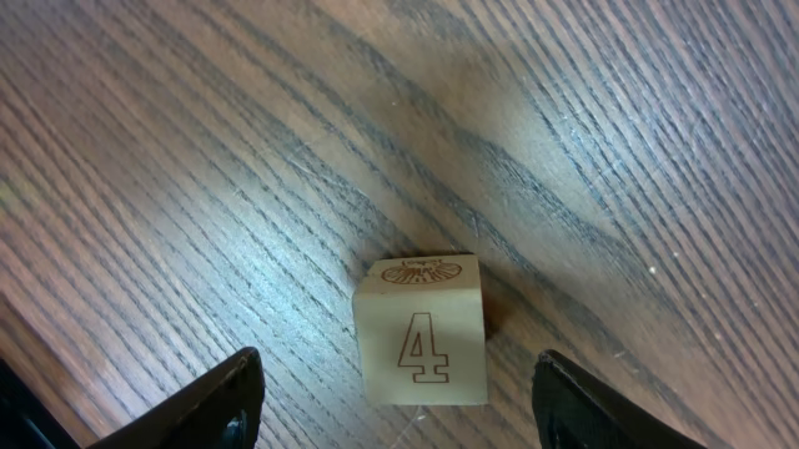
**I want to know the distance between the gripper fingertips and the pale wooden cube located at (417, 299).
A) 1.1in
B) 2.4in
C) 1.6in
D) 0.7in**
D) 0.7in

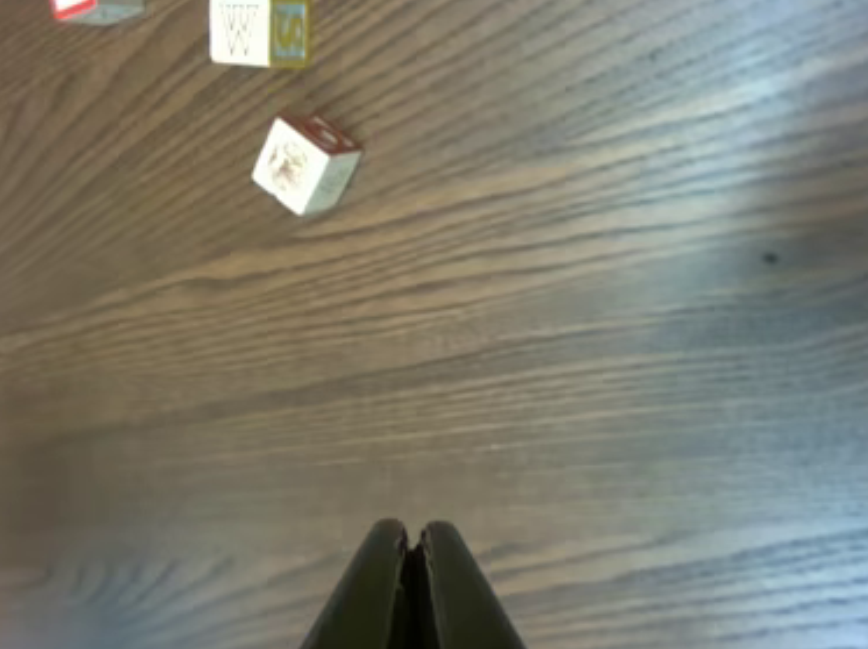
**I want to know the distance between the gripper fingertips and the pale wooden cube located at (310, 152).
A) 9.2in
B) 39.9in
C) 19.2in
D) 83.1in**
A) 9.2in

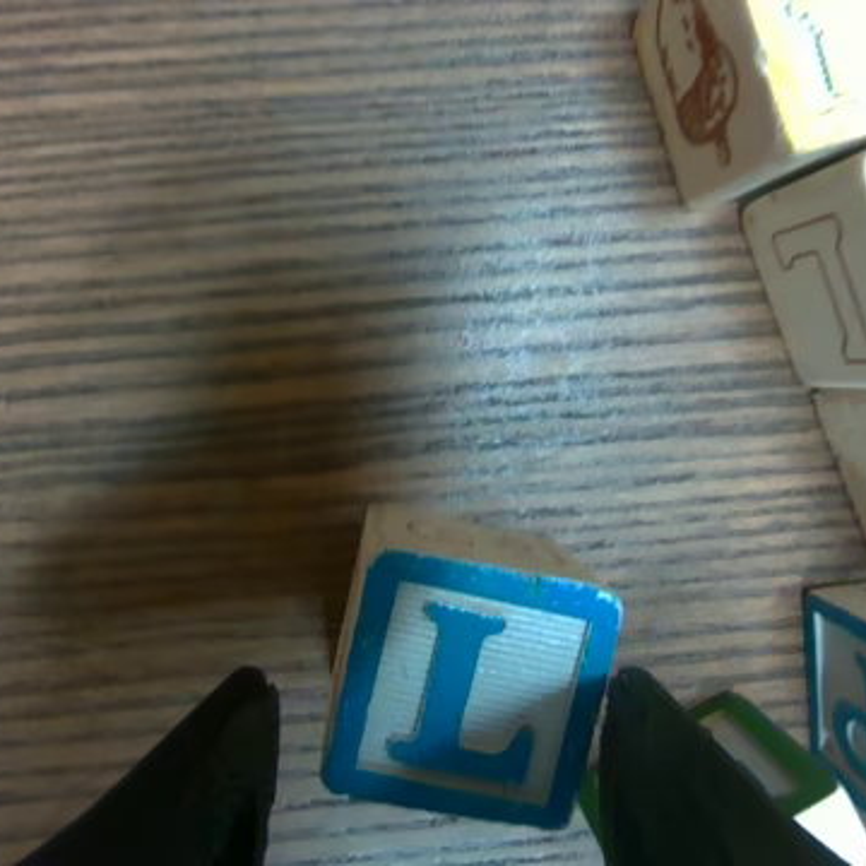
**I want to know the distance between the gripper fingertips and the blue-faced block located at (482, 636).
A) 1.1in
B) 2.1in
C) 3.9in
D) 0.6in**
D) 0.6in

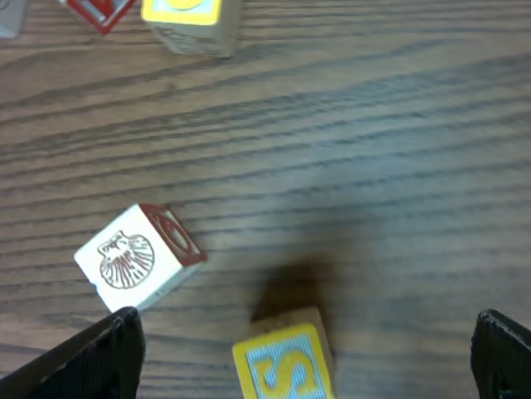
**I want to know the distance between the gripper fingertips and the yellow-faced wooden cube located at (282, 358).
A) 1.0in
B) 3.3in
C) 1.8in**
C) 1.8in

